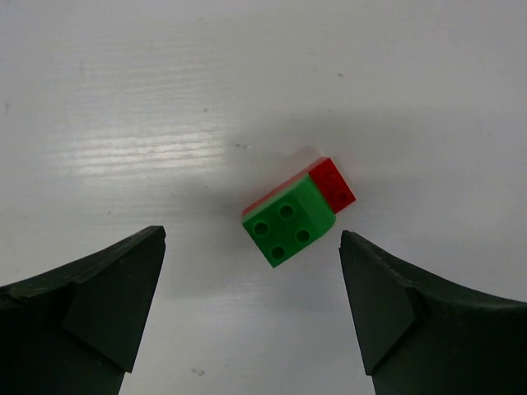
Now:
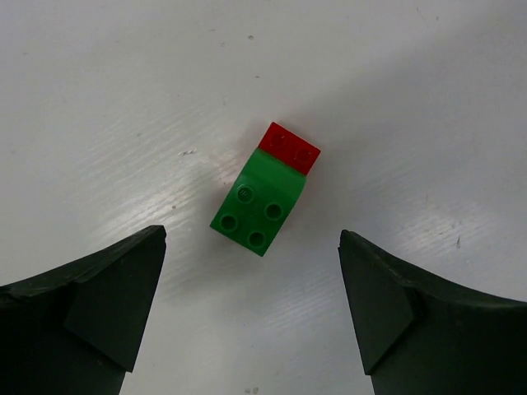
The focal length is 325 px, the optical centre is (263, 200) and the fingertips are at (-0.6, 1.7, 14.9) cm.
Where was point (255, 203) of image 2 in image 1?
[290, 223]
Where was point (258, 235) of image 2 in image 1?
[281, 250]
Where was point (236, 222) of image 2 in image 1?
[267, 231]
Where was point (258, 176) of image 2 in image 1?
[299, 200]
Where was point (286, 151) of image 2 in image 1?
[330, 188]
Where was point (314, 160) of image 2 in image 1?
[347, 204]
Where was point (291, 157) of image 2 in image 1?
[331, 195]
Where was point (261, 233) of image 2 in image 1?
[284, 249]
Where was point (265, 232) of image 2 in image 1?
[287, 250]
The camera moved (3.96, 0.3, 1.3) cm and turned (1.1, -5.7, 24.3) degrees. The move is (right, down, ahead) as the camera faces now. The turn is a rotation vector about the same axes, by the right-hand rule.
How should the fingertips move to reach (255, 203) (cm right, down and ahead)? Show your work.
In image 1: (290, 223)
Lens distortion: small
With the camera's turn undone = (290, 223) rotated by (-1.1, 5.7, -24.3) degrees = (331, 209)
Shift in x = 331 − 255 = 76 px
Pixels from centre = 331 − 263 = 68 px
Depth = (focal length × move right − pixels from centre × move ahead) / shift = (325 × 3.96 − 68 × 1.3) / 76 = (1287 − 88.4) / 76 = 1198.6 / 76 = 15.8 cm
Right of the camera = (x − centre x) × depth / focal length = (255 − 263) × 15.8 / 325 = -0.4 cm
Down from the camera = (y − centre y) × depth / focal length = (203 − 200) × 15.8 / 325 = 0.1 cm
From the fingertips = (right, down, depth) − fingertips = (-0.4, 0.1, 15.8) − (-0.6, 1.7, 14.9) = (0.2, -1.6, 0.9) cm
Between the fingers? no
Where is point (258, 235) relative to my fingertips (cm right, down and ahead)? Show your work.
In image 1: (281, 250)
Lens distortion: small
With the camera's turn undone = (281, 250) rotated by (-1.1, 5.7, -24.3) degrees = (334, 238)
Shift in x = 334 − 258 = 76 px
Pixels from centre = 334 − 263 = 71 px
Depth = (focal length × move right − pixels from centre × move ahead) / shift = (325 × 3.96 − 71 × 1.3) / 76 = (1287 − 92.3) / 76 = 1194.7 / 76 = 15.7 cm
Right of the camera = (x − centre x) × depth / focal length = (258 − 263) × 15.7 / 325 = -0.2 cm
Down from the camera = (y − centre y) × depth / focal length = (235 − 200) × 15.7 / 325 = 1.7 cm
From the fingertips = (right, down, depth) − fingertips = (-0.2, 1.7, 15.7) − (-0.6, 1.7, 14.9) = (0.4, 0.0, 0.8) cm
Between the fingers? maybe
